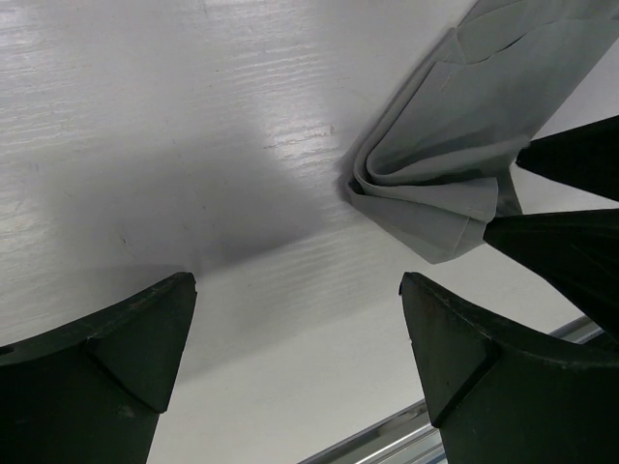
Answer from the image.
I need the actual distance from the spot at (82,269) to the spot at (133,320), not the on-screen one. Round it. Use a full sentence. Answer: A straight line from the spot at (82,269) to the spot at (133,320) would be 5 centimeters long.
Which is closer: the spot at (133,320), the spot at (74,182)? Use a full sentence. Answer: Of the spot at (133,320) and the spot at (74,182), the shallower in depth is the spot at (133,320).
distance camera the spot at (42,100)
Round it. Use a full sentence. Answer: The depth at the spot at (42,100) is 11 centimeters.
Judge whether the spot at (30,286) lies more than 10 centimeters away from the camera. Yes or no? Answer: yes
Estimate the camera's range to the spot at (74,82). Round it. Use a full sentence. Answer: Measured from the camera, the spot at (74,82) is 11 centimeters away.
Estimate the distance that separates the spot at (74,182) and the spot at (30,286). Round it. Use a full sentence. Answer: The segment joining the spot at (74,182) and the spot at (30,286) has a length of 4 centimeters.
